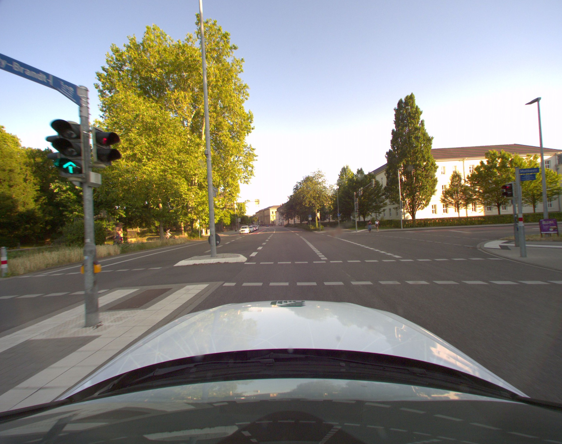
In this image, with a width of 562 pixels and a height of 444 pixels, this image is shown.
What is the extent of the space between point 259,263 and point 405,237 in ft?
48.7

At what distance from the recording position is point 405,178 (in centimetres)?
3642

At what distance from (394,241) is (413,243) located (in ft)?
5.61

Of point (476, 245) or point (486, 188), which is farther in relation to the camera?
point (486, 188)

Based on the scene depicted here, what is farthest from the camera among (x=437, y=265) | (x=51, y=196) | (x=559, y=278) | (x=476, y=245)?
(x=51, y=196)

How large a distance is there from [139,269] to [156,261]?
2.06 meters

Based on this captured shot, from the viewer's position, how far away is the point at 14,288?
6.64 metres

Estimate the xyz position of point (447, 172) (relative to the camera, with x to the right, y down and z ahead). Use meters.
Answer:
(34.66, -10.14, 44.87)

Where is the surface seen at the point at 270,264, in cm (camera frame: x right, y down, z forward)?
(-54, 163, 793)

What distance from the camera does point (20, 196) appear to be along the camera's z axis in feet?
73.1

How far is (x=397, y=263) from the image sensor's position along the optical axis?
757 centimetres

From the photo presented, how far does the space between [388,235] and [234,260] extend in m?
16.2

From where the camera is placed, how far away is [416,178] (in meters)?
33.4

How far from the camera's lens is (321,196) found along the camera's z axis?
1435 inches

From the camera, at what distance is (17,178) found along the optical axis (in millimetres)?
22071

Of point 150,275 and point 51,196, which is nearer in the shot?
point 150,275

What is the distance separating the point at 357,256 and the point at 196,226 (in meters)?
27.0

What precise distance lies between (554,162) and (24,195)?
8974 cm

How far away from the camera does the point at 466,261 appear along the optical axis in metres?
7.65

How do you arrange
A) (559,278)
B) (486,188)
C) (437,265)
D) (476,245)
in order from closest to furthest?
(559,278) < (437,265) < (476,245) < (486,188)

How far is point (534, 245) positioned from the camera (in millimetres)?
10710

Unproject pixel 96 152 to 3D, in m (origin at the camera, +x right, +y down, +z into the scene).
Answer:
(-3.04, -1.09, 3.39)

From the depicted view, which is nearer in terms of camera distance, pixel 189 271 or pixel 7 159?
pixel 189 271
